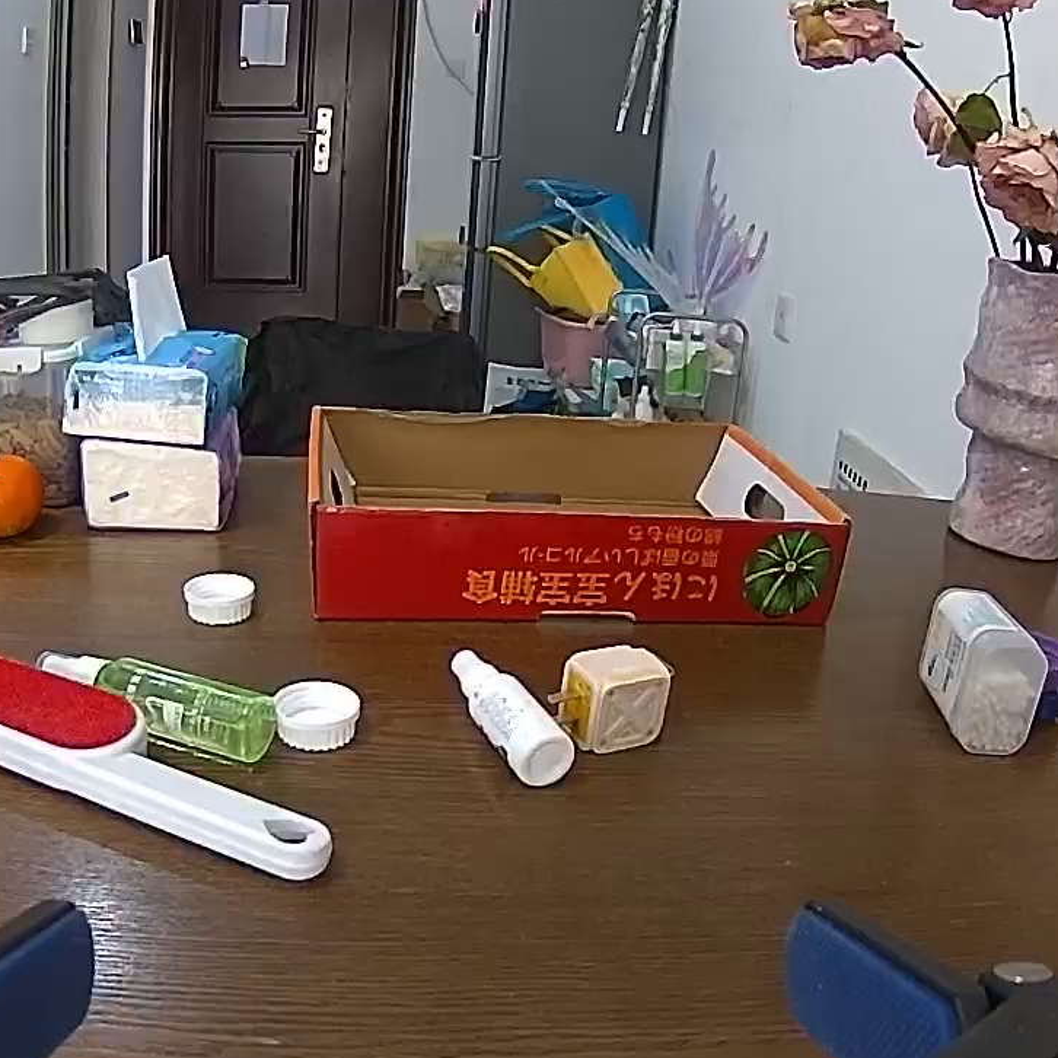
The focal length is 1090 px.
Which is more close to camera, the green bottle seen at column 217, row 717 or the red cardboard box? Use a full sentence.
The nearer to the camera, of the green bottle seen at column 217, row 717 and the red cardboard box, is the green bottle.
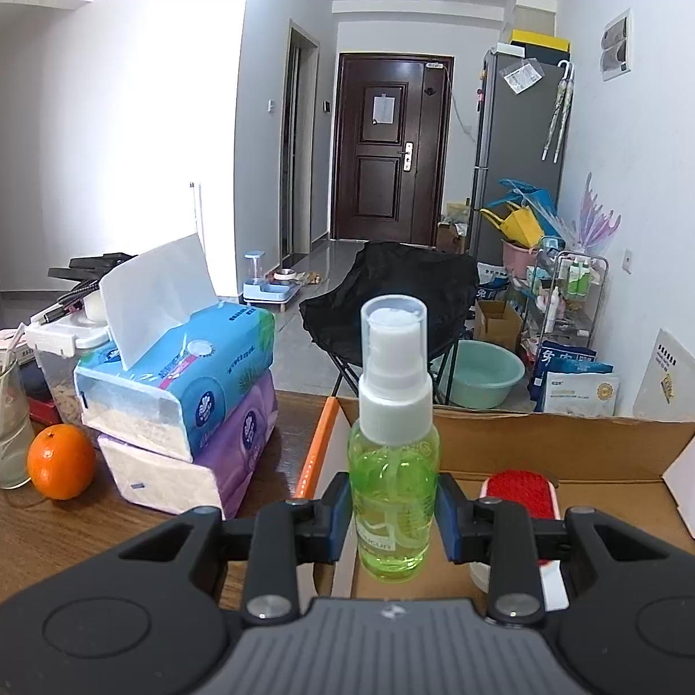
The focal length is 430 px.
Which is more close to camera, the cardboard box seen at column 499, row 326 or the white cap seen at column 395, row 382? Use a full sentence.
The nearer to the camera, of the cardboard box seen at column 499, row 326 and the white cap seen at column 395, row 382, is the white cap.
